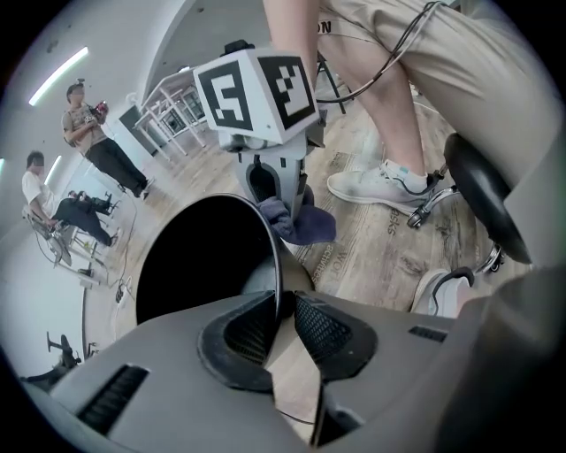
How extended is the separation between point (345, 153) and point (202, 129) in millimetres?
2454

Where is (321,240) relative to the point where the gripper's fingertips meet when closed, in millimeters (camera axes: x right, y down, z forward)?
(54, -30, 105)

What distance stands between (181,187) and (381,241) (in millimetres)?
1194

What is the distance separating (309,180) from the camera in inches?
18.63

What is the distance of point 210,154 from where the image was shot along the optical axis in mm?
949

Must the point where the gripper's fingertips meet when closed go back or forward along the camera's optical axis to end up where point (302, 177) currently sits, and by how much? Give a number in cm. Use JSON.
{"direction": "forward", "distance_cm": 4.1}

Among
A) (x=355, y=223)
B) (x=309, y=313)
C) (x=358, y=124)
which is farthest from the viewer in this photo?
(x=358, y=124)

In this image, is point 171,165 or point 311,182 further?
point 171,165

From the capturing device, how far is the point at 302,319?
8.8 centimetres

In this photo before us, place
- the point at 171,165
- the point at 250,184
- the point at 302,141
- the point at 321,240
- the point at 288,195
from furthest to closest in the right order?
the point at 171,165
the point at 321,240
the point at 250,184
the point at 288,195
the point at 302,141

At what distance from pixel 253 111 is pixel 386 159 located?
35.9 cm

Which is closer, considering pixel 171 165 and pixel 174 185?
pixel 174 185

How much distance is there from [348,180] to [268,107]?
1.166 ft

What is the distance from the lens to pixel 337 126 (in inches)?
24.61

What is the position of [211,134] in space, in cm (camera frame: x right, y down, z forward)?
(-90.1, -115.3, 135.2)

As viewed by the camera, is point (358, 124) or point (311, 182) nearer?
point (311, 182)

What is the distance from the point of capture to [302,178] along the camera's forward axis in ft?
0.492

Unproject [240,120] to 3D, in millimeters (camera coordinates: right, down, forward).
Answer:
(-34, -84, 87)

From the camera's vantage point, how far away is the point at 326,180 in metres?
0.449

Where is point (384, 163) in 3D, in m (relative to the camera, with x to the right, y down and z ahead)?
(0.260, -0.164, 0.279)

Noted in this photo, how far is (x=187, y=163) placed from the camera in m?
1.074

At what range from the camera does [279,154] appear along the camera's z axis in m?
0.126

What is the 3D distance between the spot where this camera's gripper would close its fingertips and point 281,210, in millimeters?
89

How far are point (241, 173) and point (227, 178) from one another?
569mm

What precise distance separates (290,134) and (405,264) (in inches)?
14.84

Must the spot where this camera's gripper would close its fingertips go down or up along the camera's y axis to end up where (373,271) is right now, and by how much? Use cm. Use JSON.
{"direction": "down", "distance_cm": 5.5}

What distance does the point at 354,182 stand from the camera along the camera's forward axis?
343 millimetres
